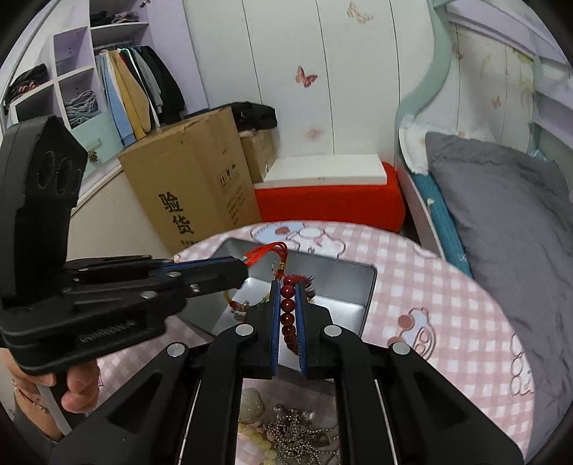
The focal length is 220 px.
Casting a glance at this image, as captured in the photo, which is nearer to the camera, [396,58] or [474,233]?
[474,233]

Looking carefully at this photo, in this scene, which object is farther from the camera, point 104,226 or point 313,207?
point 313,207

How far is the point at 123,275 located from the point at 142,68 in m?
1.285

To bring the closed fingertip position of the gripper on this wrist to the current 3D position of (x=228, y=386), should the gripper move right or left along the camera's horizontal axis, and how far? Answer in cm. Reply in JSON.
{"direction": "left", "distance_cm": 1.8}

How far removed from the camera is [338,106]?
1.062m

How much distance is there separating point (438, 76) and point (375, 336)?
52.03 inches

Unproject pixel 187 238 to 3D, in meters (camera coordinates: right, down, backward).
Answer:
(-0.446, 0.027, -0.942)

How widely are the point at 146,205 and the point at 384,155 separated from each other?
1.317m

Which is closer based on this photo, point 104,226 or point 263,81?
point 104,226

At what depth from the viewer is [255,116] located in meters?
0.955

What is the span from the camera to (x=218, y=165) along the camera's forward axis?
767mm

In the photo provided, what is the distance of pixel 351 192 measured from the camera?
1.017 metres

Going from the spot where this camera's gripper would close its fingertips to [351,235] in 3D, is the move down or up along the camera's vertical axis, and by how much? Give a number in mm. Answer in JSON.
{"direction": "up", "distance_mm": 33}

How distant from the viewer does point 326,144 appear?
123.5cm

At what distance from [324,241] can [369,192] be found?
0.830 meters

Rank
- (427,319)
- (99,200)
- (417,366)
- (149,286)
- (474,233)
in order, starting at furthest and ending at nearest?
(99,200), (474,233), (427,319), (149,286), (417,366)

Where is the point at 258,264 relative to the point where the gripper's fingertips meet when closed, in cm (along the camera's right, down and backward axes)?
(-2.9, -0.4, -9.3)

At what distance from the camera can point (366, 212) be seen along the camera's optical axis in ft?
3.506

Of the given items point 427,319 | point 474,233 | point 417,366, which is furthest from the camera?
point 474,233

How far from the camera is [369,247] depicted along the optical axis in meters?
0.252

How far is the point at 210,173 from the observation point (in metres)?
0.719

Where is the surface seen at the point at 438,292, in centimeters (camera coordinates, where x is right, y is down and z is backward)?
(16.4, 6.4, -18.9)

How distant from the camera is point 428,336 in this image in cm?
15.9

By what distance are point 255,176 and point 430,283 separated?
1018 millimetres

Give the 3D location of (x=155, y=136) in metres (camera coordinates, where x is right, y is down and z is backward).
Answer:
(-0.512, -0.381, -0.703)

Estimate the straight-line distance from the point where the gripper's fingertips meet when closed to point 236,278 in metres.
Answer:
0.033

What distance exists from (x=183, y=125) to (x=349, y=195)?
0.791 meters
